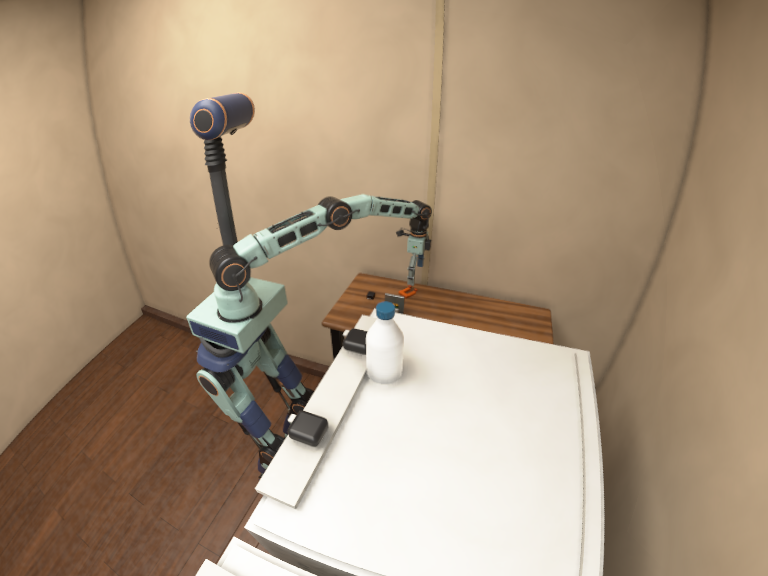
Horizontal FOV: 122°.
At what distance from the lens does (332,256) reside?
1.719 meters

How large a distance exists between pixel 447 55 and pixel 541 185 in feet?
1.938

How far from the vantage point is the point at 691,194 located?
93.1cm

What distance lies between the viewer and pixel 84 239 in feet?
6.397

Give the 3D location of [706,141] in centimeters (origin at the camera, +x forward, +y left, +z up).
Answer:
(80.7, -110.4, 50.1)

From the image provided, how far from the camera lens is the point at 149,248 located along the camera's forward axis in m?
2.210

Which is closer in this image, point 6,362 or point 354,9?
point 354,9

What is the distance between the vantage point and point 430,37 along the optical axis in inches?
41.73

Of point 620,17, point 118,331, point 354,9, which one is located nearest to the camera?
point 620,17

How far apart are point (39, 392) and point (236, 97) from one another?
2.533 metres

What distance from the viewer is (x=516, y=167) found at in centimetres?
122.5

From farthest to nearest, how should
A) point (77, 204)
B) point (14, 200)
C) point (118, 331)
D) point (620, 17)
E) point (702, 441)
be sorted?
point (118, 331)
point (77, 204)
point (14, 200)
point (620, 17)
point (702, 441)

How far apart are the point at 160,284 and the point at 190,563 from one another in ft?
6.482

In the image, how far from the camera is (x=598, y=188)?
1149 mm

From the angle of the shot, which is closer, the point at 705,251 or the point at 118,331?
the point at 705,251

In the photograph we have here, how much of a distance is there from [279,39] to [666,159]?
1597 millimetres

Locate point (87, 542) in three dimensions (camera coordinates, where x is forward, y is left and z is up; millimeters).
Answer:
(1051, 1510, -1296)

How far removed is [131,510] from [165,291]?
163.3 centimetres

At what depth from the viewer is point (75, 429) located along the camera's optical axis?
5.256ft

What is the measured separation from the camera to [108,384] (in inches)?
77.11

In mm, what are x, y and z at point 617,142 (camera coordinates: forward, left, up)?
(1034, -841, 524)

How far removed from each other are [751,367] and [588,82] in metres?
1.019

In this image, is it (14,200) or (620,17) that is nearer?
(620,17)
